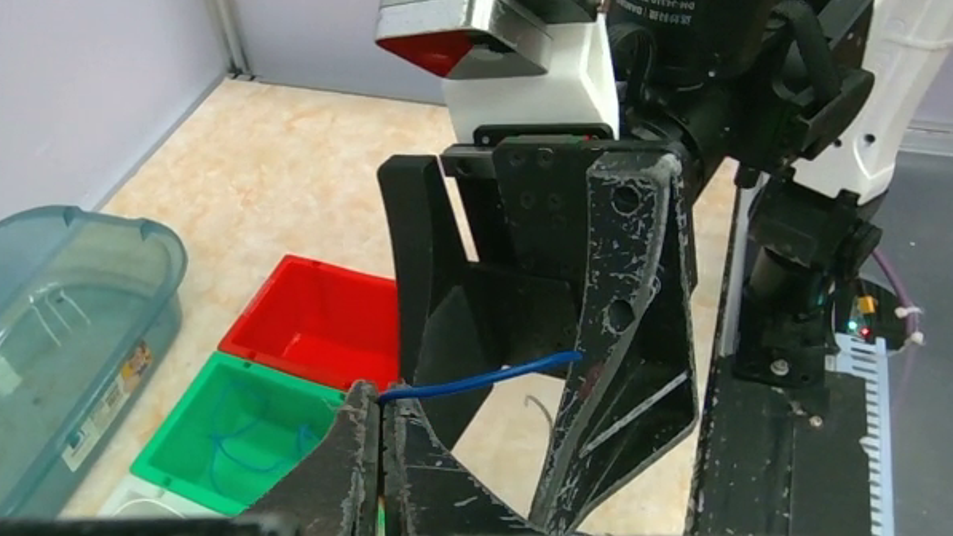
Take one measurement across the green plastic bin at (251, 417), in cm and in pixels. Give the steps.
Physical size ≈ 11.8 cm
Edges: (191, 500), (283, 374)
Size in the image = √((283 − 191)² + (500 − 374)²) = 156 px
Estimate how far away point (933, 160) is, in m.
0.726
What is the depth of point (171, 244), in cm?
66.3
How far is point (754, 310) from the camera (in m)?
0.607
